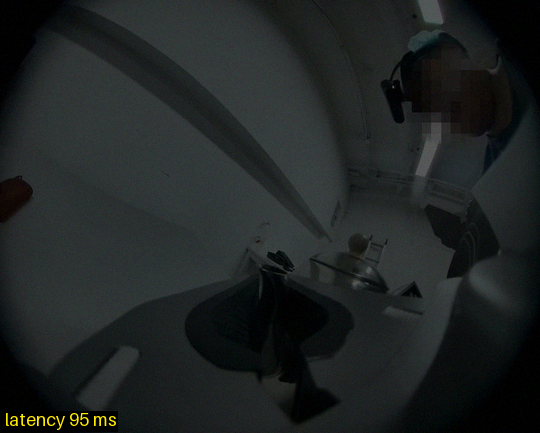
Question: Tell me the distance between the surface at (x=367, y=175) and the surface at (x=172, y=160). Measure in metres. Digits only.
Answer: 3.19

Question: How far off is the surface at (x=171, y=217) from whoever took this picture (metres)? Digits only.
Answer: 0.66

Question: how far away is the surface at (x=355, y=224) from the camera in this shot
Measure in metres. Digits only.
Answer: 2.77

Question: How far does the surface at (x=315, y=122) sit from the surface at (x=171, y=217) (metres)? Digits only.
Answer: 1.63

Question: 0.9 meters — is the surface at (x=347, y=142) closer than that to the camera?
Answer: No

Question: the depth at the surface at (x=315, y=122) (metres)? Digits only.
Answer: 1.21

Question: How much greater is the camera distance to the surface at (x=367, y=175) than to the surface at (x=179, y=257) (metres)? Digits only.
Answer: 1.92

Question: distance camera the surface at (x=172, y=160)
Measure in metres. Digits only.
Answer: 0.58

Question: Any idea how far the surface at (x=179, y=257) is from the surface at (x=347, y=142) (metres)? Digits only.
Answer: 2.71

